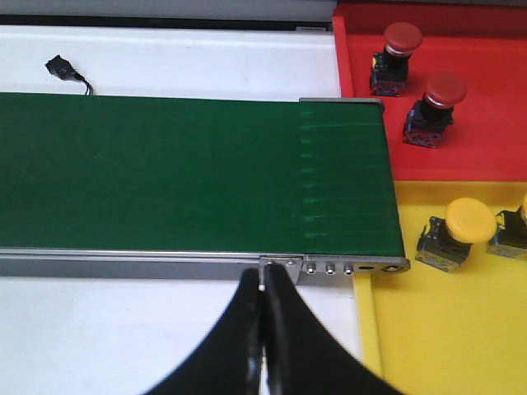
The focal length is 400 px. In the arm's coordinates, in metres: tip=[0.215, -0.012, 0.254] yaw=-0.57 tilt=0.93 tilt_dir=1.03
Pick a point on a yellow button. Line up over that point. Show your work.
Yellow button: pixel (469, 218)
Spot straight below the gripper: (281, 393)
Gap right in the picture ≈ 0.147 m
Gap up in the picture ≈ 0.105 m
Picture right, in the arm's axes = (cos(yaw), sin(yaw)) = (cos(-0.57), sin(-0.57)) = (0.842, -0.540)
Picture up, in the arm's axes = (-sin(yaw), cos(yaw)) = (0.540, 0.842)
Move = gap right × picture right + gap up × picture up = 0.147 × (0.842, -0.540) + 0.105 × (0.540, 0.842) = (0.180, 0.009) m
New position = tip + move = (0.215, -0.012) + (0.180, 0.009) = (0.395, -0.003) m
Distance to move = √(0.180² + 0.009²) = 0.180 m
Lined up before the move (within 0.02 m)? 0.180 ≥ 0.02, so no
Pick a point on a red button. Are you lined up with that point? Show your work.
Red button: pixel (403, 36)
Spot straight below the gripper: (281, 393)
Gap right in the picture ≈ 0.136 m
Gap up in the picture ≈ 0.302 m
Picture right, in the arm's axes = (cos(yaw), sin(yaw)) = (cos(-0.57), sin(-0.57)) = (0.842, -0.540)
Picture up, in the arm's axes = (-sin(yaw), cos(yaw)) = (0.540, 0.842)
Move = gap right × picture right + gap up × picture up = 0.136 × (0.842, -0.540) + 0.302 × (0.540, 0.842) = (0.278, 0.181) m
New position = tip + move = (0.215, -0.012) + (0.278, 0.181) = (0.493, 0.169) m
Distance to move = √(0.278² + 0.181²) = 0.332 m
Lined up (within 0.02 m)? 0.332 ≥ 0.02, so no
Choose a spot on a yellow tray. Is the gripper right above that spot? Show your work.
Yellow tray: pixel (441, 332)
Spot straight below the gripper: (281, 393)
Gap right in the picture ≈ 0.135 m
Gap up in the picture ≈ 0.041 m
Picture right, in the arm's axes = (cos(yaw), sin(yaw)) = (cos(-0.57), sin(-0.57)) = (0.842, -0.540)
Picture up, in the arm's axes = (-sin(yaw), cos(yaw)) = (0.540, 0.842)
Move = gap right × picture right + gap up × picture up = 0.135 × (0.842, -0.540) + 0.041 × (0.540, 0.842) = (0.136, -0.038) m
New position = tip + move = (0.215, -0.012) + (0.136, -0.038) = (0.351, -0.050) m
Distance to move = √(0.136² + (-0.038)²) = 0.141 m
Lined up (within 0.02 m)? 0.141 ≥ 0.02, so no
